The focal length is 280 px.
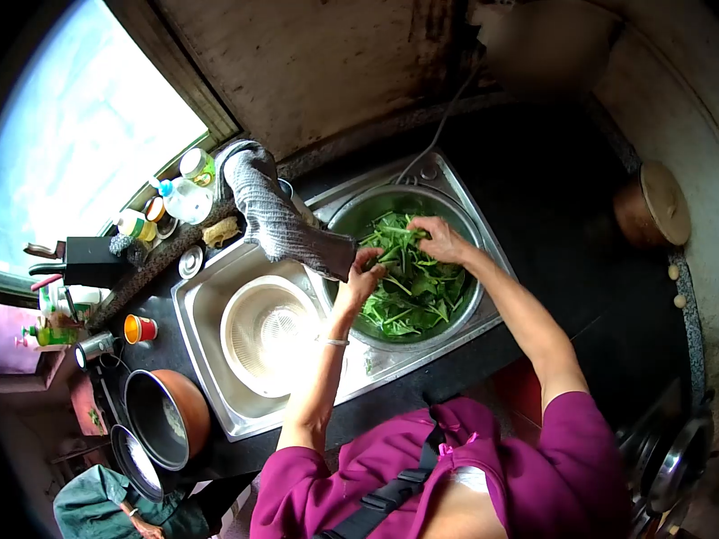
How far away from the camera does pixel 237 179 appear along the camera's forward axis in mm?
209

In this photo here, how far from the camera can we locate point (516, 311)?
0.34m

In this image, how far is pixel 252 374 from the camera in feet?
2.19

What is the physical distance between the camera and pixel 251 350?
723mm

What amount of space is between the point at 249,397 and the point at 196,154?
55.5cm

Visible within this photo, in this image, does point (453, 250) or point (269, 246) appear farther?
point (453, 250)

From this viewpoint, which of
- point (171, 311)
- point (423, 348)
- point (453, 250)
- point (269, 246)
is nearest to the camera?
point (269, 246)

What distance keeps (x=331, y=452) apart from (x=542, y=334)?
0.53 m

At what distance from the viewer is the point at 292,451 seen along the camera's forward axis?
0.28m

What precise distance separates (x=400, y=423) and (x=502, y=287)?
0.27 metres

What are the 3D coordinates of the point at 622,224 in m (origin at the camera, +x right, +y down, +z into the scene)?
(0.672, -0.135, 0.459)

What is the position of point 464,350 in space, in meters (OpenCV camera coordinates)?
(0.204, 0.160, 0.496)

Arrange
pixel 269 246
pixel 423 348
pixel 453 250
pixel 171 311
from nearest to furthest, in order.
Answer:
1. pixel 269 246
2. pixel 453 250
3. pixel 423 348
4. pixel 171 311

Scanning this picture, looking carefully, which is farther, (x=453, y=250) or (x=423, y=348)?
(x=423, y=348)

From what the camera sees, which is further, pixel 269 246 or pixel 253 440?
pixel 253 440

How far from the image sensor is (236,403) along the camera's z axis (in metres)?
0.56

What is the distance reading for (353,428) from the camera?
0.49m

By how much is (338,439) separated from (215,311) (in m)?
0.47

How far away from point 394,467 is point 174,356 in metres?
0.62

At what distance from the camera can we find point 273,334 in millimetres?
747

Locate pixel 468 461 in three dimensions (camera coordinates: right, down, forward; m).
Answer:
(0.090, 0.168, 0.183)

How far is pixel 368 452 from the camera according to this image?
30.2 cm

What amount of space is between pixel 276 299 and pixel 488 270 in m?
0.57
